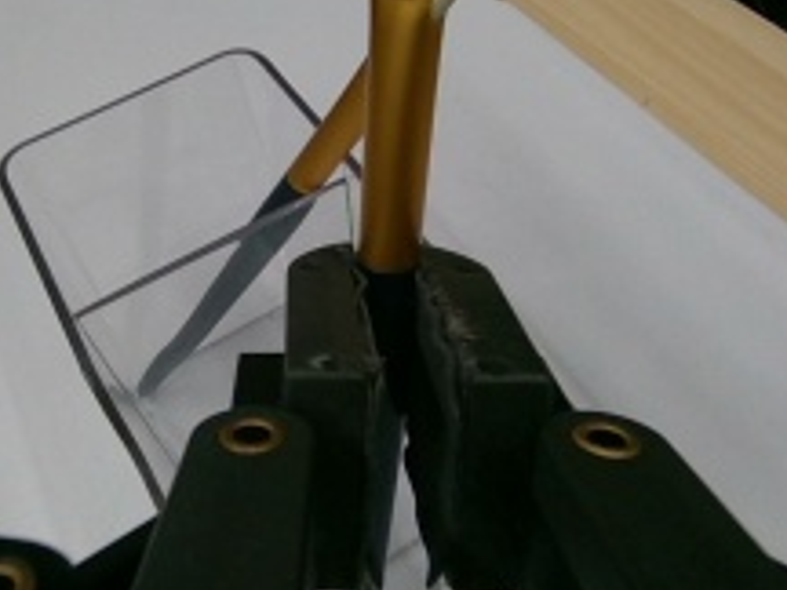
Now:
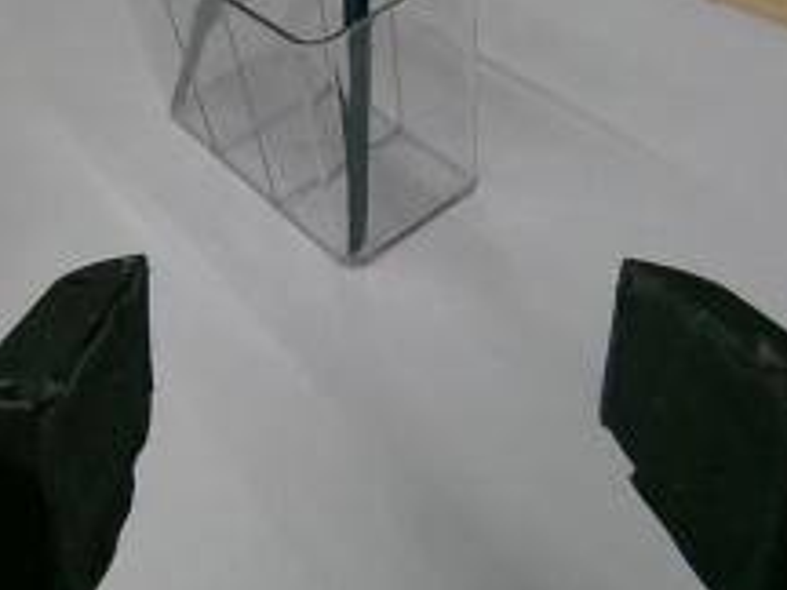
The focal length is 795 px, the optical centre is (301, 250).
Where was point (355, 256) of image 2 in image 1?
out of view
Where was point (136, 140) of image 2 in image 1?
[87, 434]
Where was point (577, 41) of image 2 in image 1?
[728, 388]
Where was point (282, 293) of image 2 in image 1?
out of view
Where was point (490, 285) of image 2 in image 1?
out of view
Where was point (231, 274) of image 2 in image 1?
out of view
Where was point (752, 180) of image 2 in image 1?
out of view
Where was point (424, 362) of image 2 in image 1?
out of view
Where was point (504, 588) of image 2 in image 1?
out of view
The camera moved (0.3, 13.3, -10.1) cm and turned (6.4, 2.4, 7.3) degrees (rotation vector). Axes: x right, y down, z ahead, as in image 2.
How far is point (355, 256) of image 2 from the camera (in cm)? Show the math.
Match in image 1: out of view, so can't triangulate
Estimated depth ≈ 25.8 cm
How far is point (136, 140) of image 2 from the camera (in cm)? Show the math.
Match in image 1: (87, 434)
Lens distortion: small
With the camera's turn undone = (87, 434) rotated by (-6.4, -2.4, -7.3) degrees = (75, 563)
Disparity in y = 563 − 140 = 423 px
Pixels from centre = 563 − 250 = 313 px
Depth = (focal length × move down − pixels from centre × move ahead) ÷ disparity = (795 × 13.3 − 313 × (-10.1)) ÷ 423 = (10573.5 − (-3161.3)) ÷ 423 = 13734.8 ÷ 423 = 32.5 cm
